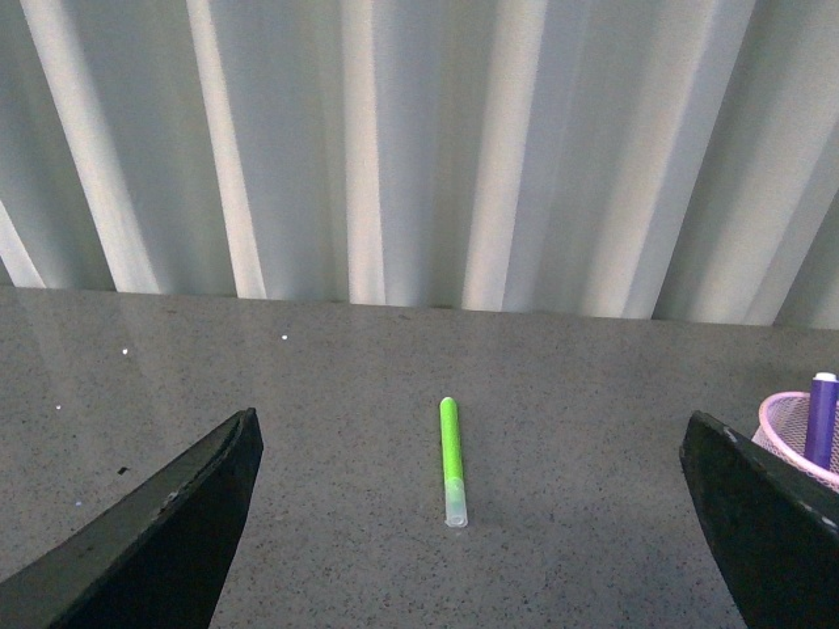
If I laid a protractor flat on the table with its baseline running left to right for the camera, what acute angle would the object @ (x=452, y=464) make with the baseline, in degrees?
89
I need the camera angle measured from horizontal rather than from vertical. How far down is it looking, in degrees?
31
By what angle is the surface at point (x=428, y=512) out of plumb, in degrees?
90
